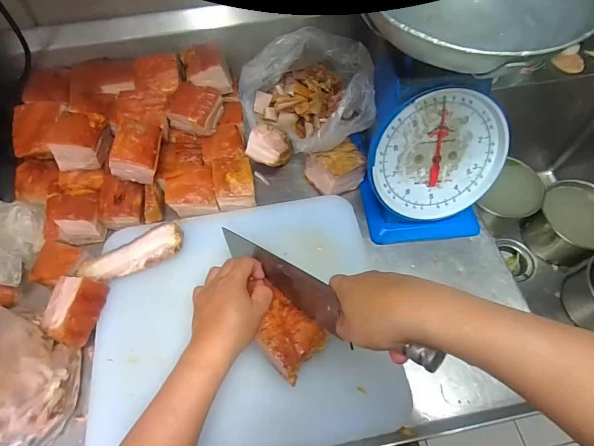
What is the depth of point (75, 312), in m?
0.460
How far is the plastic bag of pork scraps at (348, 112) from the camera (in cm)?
63.3
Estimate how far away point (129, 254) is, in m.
0.507
